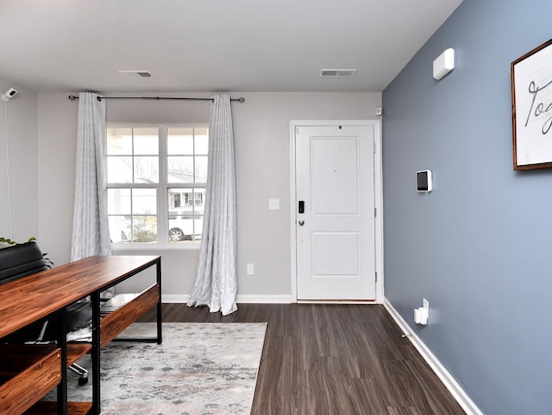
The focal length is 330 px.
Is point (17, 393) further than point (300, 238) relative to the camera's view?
No

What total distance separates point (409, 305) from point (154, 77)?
3300 mm

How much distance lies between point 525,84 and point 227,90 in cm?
300

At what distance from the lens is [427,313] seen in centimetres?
256

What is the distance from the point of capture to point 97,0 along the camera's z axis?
2.06 meters

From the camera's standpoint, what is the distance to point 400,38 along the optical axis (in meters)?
2.55

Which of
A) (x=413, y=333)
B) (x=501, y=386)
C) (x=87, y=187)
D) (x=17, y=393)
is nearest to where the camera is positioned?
(x=17, y=393)

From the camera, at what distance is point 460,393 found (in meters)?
2.02

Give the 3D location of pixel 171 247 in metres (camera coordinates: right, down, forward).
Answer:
(-1.23, 0.47, 3.91)

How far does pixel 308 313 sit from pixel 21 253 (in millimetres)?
2593

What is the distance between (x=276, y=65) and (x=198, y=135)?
52.5 inches

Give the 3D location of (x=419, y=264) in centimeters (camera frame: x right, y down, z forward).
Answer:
(119, 47, 275)

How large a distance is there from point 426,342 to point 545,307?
138cm

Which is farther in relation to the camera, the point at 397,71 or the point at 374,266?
the point at 374,266

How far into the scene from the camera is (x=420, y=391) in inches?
83.9

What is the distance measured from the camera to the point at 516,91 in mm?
1479

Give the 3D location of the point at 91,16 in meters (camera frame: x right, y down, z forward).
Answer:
(-1.24, -1.29, 2.24)

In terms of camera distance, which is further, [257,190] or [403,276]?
[257,190]

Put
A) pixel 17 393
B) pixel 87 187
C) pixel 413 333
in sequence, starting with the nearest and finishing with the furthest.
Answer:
pixel 17 393, pixel 413 333, pixel 87 187

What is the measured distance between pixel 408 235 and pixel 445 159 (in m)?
0.96

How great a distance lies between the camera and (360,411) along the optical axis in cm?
193

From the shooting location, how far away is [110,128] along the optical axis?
392 cm

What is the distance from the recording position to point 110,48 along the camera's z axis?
2.72 metres
